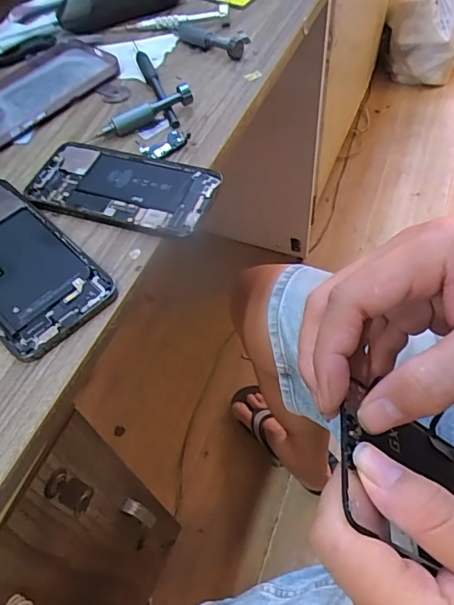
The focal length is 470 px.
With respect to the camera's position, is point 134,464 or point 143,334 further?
point 143,334

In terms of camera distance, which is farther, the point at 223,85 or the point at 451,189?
the point at 451,189

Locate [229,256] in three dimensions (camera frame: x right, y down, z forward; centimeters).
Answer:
(0.8, -12.2, 125.5)

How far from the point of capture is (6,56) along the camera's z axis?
0.510 m

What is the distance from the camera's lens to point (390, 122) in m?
1.492

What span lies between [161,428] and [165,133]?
2.644ft

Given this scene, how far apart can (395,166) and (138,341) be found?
1.001 m

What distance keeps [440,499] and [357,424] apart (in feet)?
0.143

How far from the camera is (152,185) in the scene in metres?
0.365

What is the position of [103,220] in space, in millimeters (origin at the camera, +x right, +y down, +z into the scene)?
(-93, -62, 354)

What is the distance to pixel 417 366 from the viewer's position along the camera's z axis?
192 mm

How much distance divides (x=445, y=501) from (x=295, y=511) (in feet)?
2.678

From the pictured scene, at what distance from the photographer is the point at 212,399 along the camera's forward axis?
109.5 centimetres

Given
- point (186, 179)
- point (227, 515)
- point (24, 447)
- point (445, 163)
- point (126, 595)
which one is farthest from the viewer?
point (445, 163)

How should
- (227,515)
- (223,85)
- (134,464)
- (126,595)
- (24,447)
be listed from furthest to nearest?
(134,464) → (227,515) → (126,595) → (223,85) → (24,447)

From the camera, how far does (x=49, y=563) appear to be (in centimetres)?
42.7

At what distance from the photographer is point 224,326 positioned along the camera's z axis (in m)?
1.179

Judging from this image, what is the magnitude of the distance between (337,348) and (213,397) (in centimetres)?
91.5

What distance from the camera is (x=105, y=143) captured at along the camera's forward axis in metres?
0.406

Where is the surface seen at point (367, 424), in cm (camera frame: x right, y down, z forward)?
(6.1, 5.3, 20.6)

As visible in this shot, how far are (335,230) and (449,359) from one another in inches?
46.01

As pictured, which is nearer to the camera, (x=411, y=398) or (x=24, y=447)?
(x=411, y=398)

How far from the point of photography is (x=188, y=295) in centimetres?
118.7
